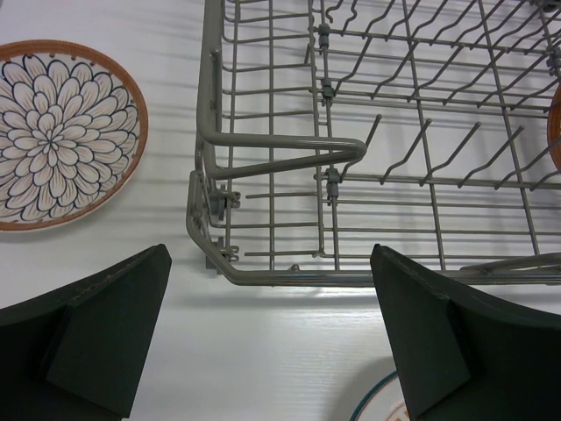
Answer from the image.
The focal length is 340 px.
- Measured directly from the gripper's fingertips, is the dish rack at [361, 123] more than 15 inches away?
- No.
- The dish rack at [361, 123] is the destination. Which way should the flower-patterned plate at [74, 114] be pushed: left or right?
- Right.
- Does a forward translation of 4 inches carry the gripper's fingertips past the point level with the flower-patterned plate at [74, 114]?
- No.
